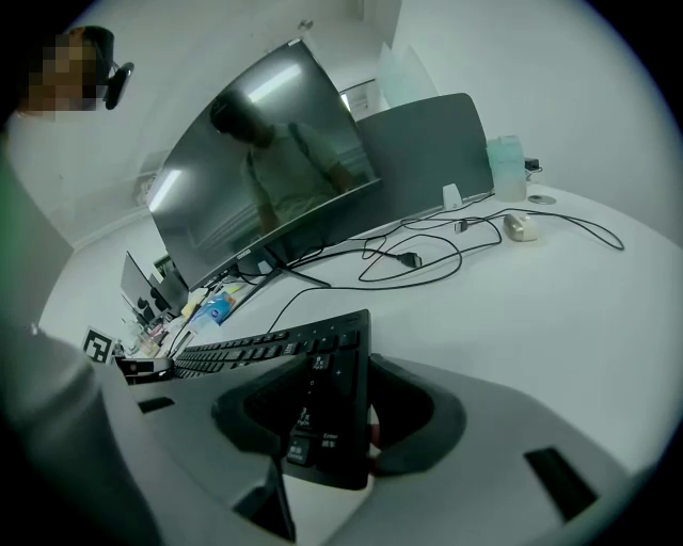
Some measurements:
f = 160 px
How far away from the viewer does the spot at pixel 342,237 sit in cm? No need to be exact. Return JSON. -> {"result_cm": 40}
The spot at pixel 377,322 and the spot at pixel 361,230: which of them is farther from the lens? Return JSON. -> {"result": "spot at pixel 361,230"}
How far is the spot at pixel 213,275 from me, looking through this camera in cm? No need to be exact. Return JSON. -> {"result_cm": 36}
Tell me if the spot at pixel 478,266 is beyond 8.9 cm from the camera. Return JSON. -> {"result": true}
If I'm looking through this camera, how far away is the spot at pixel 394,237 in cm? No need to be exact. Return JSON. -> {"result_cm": 32}
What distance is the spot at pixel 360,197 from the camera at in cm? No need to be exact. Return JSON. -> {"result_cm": 24}
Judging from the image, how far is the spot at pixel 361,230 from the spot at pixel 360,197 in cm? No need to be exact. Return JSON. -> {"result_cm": 14}
